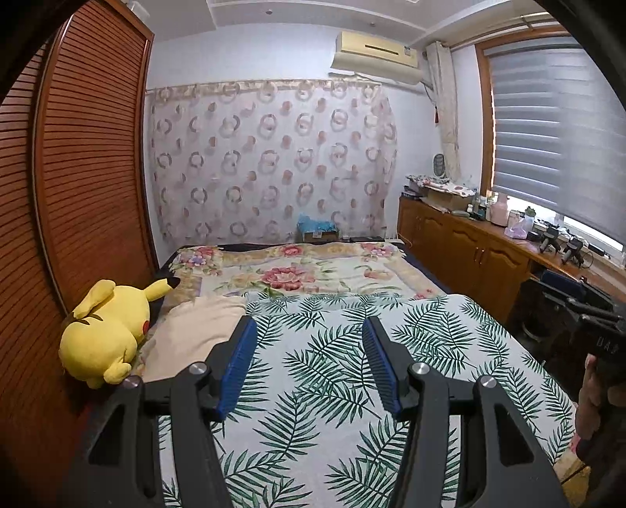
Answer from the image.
Q1. does the spot at pixel (498, 285) sit closer to the lens than the spot at pixel (315, 176) does
Write 1 for yes and 0 for no.
A1. 1

Q2. From the spot at pixel (315, 176), how far is the spot at pixel (396, 73) in centimeters? Reply in plain English.
A2. It comes to 131 centimeters.

Q3. Need depth of the spot at pixel (295, 192) from the camera. I need it in centimeters. Reply in plain English.
A3. 209 centimeters.

Q4. What is the depth value of the spot at pixel (291, 167) in centimeters? Reply in plain English.
A4. About 201 centimeters.

Q5. From this vantage point, how far off is the spot at pixel (396, 73) in centimeters? Reply in plain English.
A5. Approximately 169 centimeters.

Q6. Measure how far the spot at pixel (295, 192) and the spot at pixel (345, 83) are from each other. I need it in centimeters. Reply in plain English.
A6. They're about 114 centimeters apart.

Q7. Camera distance of the spot at pixel (393, 130) in centimeters? Reply in plain English.
A7. Estimated at 200 centimeters.

Q8. Along the viewing direction, how far away is the spot at pixel (345, 83) in centimeters? Reply in plain English.
A8. Its depth is about 178 centimeters.

